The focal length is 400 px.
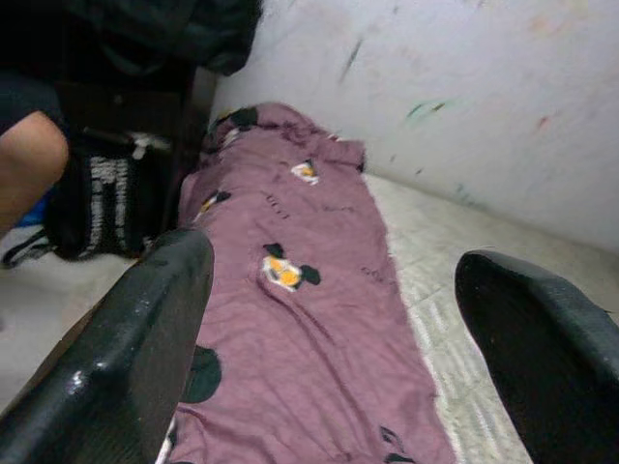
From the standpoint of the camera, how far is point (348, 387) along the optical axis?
57.1 centimetres

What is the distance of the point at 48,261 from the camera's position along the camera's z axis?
111.9cm

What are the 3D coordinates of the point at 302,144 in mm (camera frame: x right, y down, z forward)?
(-35, -281, 1289)

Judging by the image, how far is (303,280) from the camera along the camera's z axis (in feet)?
2.48

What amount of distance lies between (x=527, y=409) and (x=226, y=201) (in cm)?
86.8

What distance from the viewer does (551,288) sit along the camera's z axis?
7.2 cm

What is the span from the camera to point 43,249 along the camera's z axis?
3.679 ft

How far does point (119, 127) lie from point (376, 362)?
84.6 cm

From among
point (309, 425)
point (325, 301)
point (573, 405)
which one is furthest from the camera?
point (325, 301)

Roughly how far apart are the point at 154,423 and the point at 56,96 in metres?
1.12

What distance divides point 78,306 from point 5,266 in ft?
0.72

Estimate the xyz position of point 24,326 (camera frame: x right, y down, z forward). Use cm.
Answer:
(-67.9, 22.6, 92.3)

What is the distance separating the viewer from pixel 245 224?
2.777ft

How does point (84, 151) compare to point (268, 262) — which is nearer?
point (268, 262)

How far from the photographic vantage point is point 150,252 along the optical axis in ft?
0.27

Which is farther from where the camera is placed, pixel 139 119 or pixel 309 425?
pixel 139 119

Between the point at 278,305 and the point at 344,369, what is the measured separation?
6.08 inches

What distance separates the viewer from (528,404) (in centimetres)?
7.4

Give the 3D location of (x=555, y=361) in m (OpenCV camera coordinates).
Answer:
(0.041, 0.022, 0.066)

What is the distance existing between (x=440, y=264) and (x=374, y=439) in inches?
25.05

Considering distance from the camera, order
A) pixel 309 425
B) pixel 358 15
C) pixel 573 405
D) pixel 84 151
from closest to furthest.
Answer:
pixel 573 405
pixel 309 425
pixel 84 151
pixel 358 15

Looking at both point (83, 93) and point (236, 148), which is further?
point (236, 148)

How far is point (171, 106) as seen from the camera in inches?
38.72
